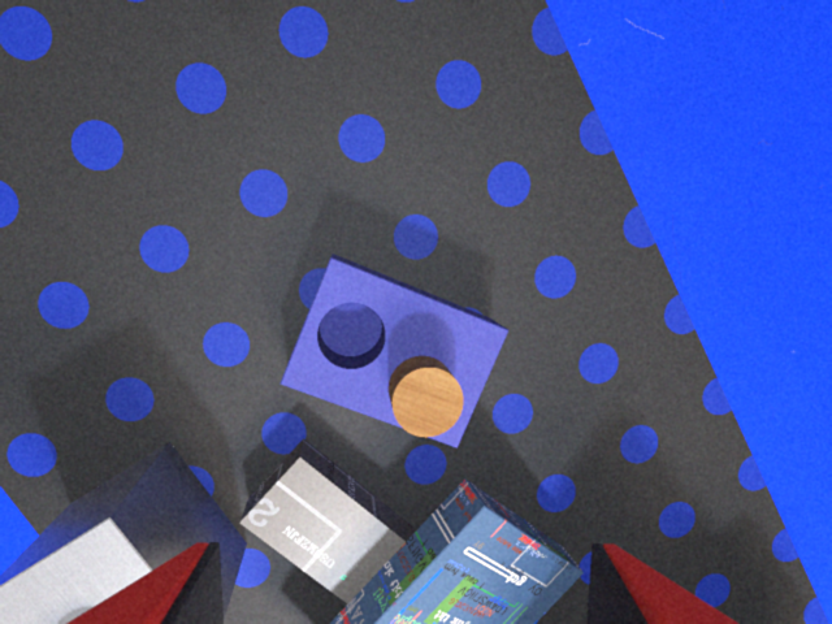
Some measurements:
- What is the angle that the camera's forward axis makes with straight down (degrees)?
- 11 degrees
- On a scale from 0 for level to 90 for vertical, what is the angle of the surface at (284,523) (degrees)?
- 0 degrees
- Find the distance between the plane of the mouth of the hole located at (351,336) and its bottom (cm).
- 2.4 cm
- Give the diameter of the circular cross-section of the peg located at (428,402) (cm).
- 2.9 cm
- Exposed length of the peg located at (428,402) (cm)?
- 2.1 cm
